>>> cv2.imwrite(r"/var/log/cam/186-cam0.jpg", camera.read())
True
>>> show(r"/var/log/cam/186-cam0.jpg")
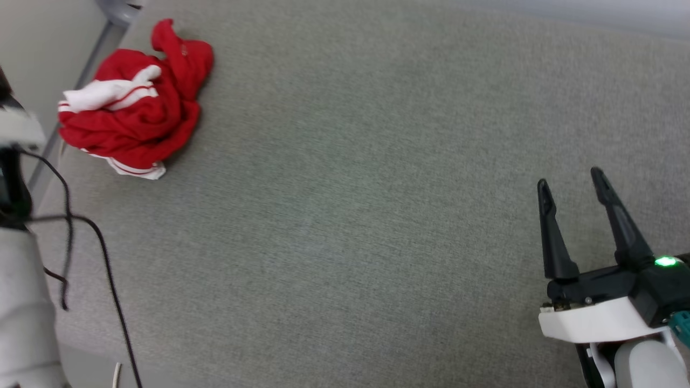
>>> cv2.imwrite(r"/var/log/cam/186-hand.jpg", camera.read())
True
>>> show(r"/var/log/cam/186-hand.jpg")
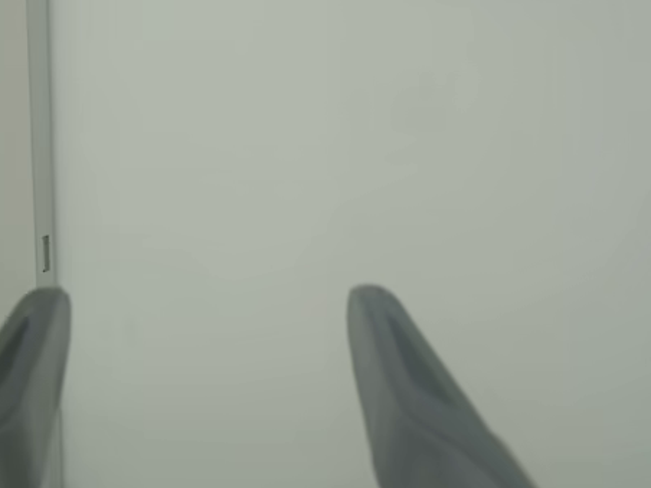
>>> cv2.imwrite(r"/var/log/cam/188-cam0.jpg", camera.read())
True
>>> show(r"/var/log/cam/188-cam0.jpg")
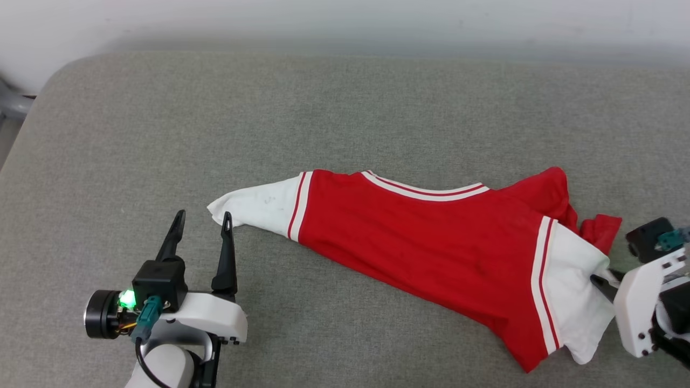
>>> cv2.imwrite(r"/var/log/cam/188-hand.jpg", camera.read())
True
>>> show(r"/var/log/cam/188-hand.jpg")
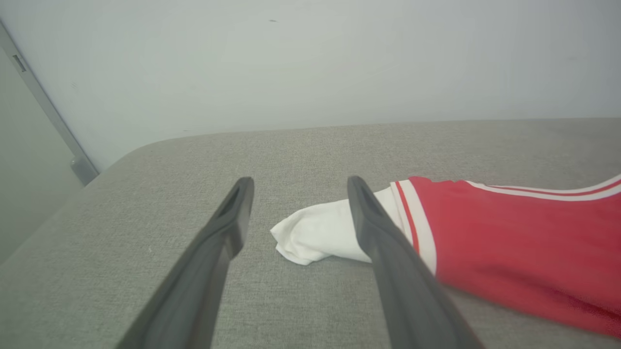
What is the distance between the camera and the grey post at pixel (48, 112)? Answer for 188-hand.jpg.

Approx. 58.3 cm.

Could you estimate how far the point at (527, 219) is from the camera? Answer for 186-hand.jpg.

Approx. 54.3 cm.

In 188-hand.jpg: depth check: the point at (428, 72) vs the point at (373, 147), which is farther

The point at (428, 72).

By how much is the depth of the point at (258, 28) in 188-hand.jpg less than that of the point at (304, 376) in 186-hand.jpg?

15.9 cm.

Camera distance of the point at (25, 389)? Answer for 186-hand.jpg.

Approx. 8.2 cm.

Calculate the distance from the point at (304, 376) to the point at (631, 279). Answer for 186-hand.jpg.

Approx. 27.8 cm.

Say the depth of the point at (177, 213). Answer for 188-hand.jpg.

Approx. 26.0 cm.

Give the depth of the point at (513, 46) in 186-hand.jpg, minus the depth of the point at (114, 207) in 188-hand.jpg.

24.3 cm.

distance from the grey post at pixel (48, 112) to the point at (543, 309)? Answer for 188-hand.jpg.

Approx. 97.4 cm.

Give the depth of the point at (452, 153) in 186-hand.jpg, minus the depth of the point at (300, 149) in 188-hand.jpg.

20.0 cm.

